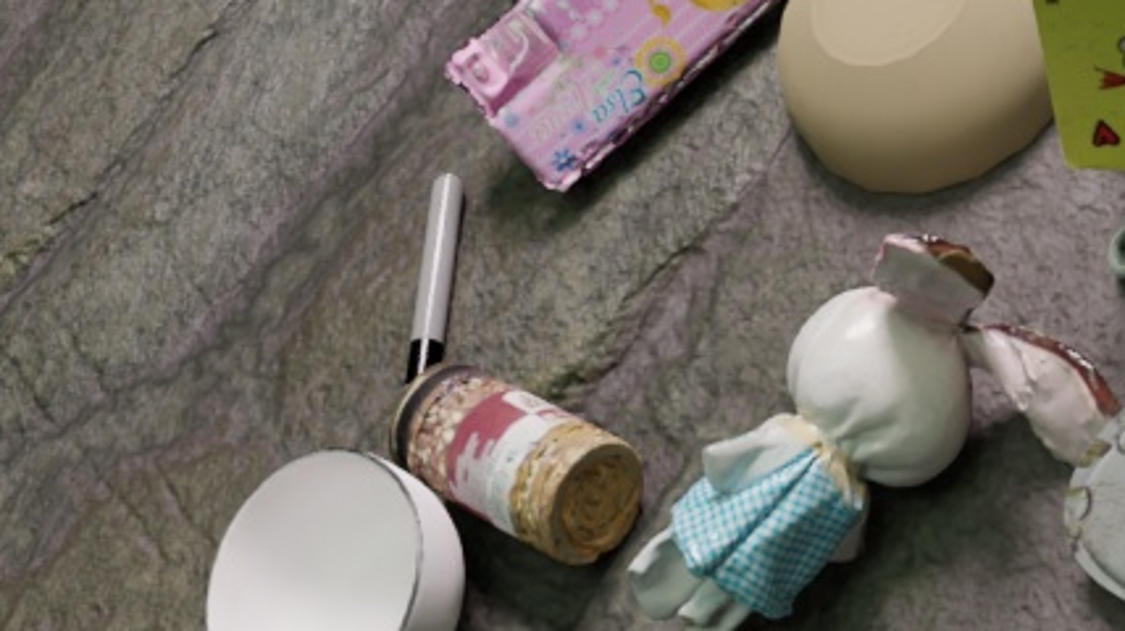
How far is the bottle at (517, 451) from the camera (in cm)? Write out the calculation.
Endpoints: (403, 397), (632, 523)
Physical size ≈ 11.2 cm
Size in the image = √((632 - 403)² + (523 - 397)²) = 261 px
Focal length ≈ 2410 px
Distance from the camera = focal length · physical size / size in the image = 2410 · 11.2 / 261 = 103.4 cm
